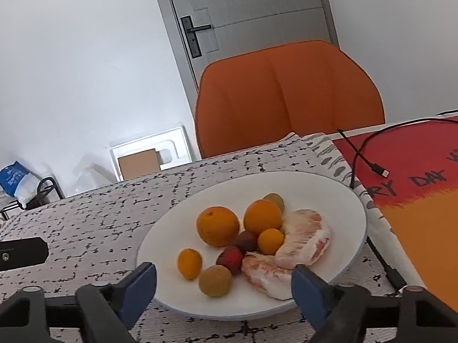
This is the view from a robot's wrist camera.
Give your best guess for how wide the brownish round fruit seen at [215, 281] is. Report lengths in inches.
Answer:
1
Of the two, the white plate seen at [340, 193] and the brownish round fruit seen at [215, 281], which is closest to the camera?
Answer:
brownish round fruit
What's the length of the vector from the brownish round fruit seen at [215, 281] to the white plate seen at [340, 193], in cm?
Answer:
14
